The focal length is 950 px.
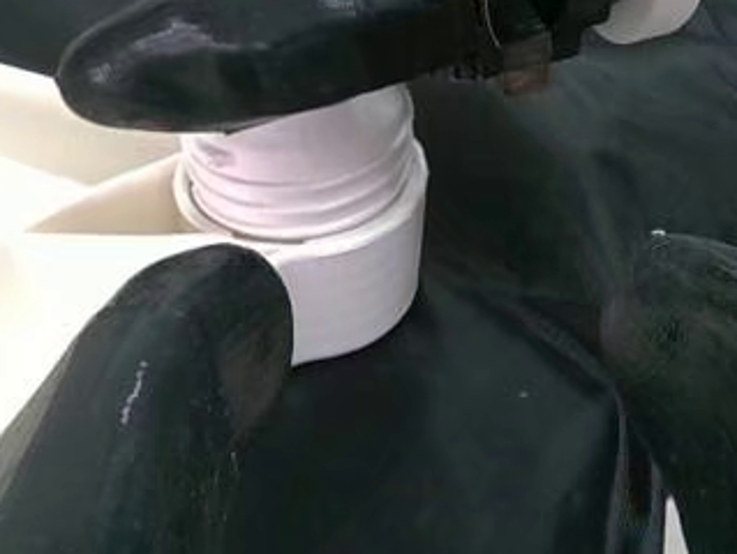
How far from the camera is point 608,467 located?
0.20 m

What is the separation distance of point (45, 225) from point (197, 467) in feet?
0.42

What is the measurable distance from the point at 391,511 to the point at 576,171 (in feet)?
0.39

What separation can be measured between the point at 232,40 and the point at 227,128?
0.02 meters

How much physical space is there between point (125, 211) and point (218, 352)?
0.410 feet

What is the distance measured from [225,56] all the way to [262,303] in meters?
0.06

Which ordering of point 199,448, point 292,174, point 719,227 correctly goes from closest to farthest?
1. point 199,448
2. point 292,174
3. point 719,227

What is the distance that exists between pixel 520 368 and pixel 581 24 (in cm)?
7.8

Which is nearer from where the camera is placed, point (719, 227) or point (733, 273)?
point (733, 273)

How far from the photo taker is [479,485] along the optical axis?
189 millimetres

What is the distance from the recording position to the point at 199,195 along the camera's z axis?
0.631 ft

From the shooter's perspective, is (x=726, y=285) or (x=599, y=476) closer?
(x=726, y=285)

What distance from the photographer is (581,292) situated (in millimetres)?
229

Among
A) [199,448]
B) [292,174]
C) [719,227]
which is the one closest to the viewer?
[199,448]

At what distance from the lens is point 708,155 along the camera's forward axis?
0.896ft

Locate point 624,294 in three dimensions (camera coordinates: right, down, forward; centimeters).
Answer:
(2.7, 0.2, 9.9)

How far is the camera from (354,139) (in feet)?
0.59

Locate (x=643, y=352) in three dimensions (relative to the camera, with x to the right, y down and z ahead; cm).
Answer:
(2.7, 0.7, 9.3)

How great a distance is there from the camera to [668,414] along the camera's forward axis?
87mm

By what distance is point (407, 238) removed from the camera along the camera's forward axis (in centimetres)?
20.1

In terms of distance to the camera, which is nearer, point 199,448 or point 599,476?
point 199,448

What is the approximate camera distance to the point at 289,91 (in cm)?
14.5

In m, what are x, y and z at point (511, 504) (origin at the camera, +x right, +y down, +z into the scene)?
(0.028, 0.045, 0.188)
